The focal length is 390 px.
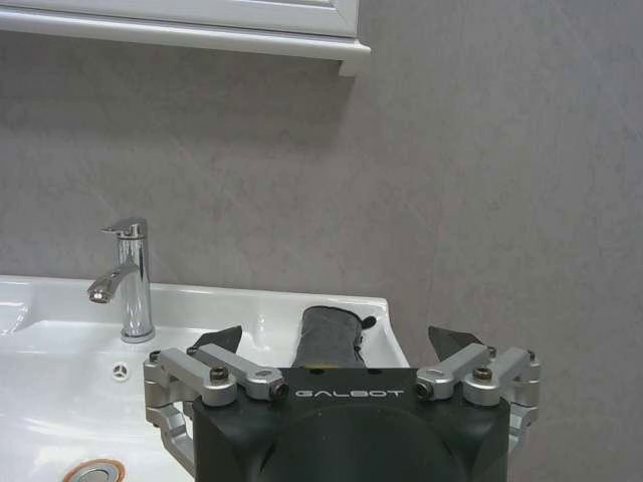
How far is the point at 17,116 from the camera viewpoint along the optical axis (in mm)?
615

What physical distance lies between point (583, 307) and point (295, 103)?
63.4 centimetres

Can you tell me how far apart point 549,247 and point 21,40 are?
92.6 cm

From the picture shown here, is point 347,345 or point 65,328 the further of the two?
point 65,328

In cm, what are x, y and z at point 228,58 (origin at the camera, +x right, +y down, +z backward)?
(-13.9, -29.1, -60.9)

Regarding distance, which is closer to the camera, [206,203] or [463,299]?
[206,203]

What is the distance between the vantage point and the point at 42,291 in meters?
0.643

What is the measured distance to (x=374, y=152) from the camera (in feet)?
2.132

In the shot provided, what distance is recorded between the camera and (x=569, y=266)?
70.2 cm

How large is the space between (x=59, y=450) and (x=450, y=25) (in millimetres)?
844

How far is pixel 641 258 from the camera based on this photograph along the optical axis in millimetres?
702

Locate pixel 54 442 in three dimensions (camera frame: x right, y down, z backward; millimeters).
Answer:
(-360, 272, -533)

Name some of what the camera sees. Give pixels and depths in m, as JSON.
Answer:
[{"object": "chrome faucet", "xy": [126, 281], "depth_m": 0.582}, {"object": "dark towel", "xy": [330, 336], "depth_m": 0.564}]

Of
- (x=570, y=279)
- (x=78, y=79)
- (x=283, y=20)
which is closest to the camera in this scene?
(x=283, y=20)

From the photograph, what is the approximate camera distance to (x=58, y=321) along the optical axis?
0.645m

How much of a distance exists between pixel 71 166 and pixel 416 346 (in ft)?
2.203

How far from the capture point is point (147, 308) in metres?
0.610

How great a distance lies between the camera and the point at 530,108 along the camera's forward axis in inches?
25.43
